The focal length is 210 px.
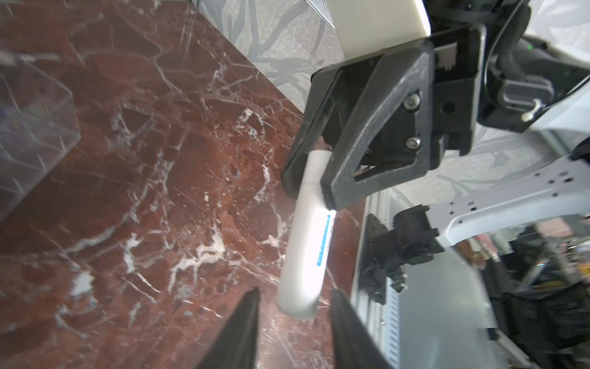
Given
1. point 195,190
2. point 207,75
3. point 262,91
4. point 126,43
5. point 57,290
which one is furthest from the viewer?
point 262,91

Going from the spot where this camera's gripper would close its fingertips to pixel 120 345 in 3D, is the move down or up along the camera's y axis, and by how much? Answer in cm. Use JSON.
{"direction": "down", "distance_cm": 9.9}

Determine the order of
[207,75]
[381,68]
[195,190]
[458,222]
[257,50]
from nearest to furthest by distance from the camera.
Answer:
[381,68] < [195,190] < [458,222] < [207,75] < [257,50]

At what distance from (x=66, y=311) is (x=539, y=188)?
0.580 m

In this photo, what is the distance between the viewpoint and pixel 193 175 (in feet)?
1.088

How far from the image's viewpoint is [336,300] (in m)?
0.084

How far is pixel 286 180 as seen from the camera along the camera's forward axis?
101 millimetres

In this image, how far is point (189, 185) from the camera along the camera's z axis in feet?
1.048

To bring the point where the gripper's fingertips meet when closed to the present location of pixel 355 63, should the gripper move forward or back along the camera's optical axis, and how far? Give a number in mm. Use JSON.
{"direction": "forward", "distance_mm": 26}

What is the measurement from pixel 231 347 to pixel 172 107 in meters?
0.406

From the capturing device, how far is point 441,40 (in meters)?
0.107

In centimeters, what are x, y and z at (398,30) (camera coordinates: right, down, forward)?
(5.7, -7.8, 11.2)

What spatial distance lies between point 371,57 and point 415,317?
54.6 centimetres

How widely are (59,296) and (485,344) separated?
2.993 ft

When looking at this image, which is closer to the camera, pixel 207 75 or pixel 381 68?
pixel 381 68

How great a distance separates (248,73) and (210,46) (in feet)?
0.340

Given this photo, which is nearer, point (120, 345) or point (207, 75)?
point (120, 345)

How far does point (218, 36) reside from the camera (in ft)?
1.859

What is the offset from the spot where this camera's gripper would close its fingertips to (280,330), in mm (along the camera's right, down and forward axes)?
(-19, 144, 197)

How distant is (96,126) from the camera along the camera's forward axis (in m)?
0.286

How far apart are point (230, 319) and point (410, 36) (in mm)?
152

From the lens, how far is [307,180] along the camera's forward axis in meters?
0.094

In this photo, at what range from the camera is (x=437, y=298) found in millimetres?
552

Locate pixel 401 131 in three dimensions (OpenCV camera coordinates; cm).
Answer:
(5.9, -2.6, 11.3)

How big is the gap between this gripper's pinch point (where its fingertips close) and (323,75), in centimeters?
12.2

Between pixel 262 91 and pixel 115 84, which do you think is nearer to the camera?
pixel 115 84

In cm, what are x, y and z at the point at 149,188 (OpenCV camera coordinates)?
(-19.9, 0.6, 28.6)
